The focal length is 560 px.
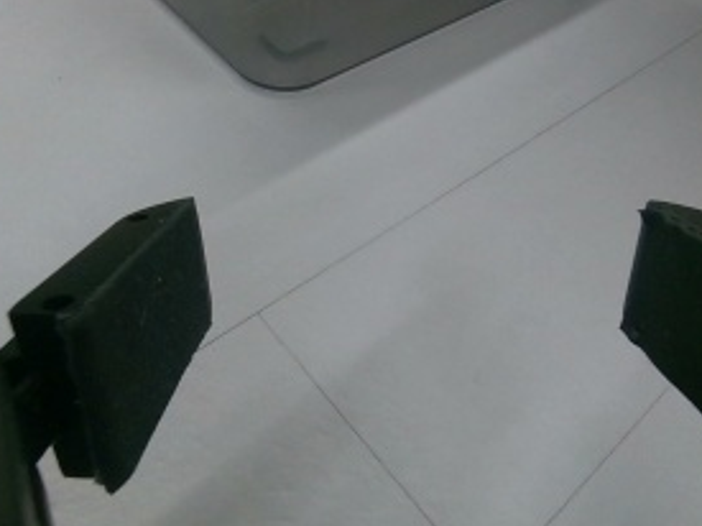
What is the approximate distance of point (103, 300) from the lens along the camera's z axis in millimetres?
74

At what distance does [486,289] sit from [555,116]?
3.66 inches

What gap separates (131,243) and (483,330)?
0.109 meters

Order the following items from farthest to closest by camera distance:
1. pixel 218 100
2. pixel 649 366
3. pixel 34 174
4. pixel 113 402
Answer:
pixel 218 100 > pixel 34 174 > pixel 649 366 > pixel 113 402

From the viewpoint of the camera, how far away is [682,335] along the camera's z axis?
0.275 feet

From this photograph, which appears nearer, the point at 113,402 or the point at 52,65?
the point at 113,402

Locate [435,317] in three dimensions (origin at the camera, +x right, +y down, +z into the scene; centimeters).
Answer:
(2.5, 1.7, 16.5)

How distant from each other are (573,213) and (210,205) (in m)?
0.125

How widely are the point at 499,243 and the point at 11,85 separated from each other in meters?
0.182

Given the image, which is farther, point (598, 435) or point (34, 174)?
point (34, 174)

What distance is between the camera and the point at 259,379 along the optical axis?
15.1 cm

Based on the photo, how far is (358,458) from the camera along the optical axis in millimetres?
140

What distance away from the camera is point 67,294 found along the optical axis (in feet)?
0.241

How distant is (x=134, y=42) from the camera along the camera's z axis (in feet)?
0.737

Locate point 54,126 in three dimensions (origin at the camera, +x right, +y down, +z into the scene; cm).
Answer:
(-10.2, -4.7, 19.7)

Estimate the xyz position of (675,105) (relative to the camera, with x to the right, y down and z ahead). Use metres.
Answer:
(0.139, -0.067, 0.232)

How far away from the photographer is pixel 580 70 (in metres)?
0.240

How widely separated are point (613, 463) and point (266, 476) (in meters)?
0.092

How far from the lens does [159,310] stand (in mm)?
89

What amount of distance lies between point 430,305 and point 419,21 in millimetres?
140

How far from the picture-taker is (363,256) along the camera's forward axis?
0.176m

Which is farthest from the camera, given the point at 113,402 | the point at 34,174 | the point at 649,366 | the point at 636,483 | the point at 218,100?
the point at 218,100

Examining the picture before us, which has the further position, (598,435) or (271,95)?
(271,95)
